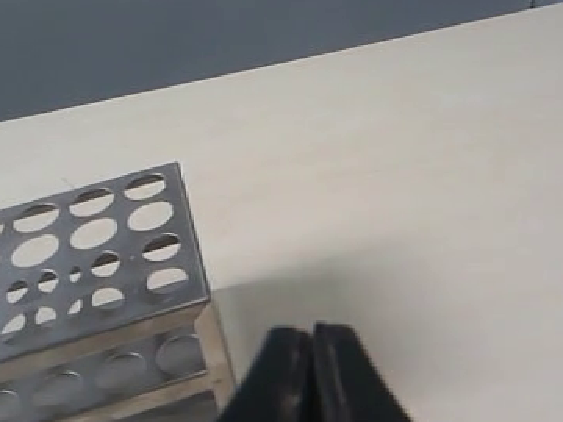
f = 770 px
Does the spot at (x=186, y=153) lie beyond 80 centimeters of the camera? Nope
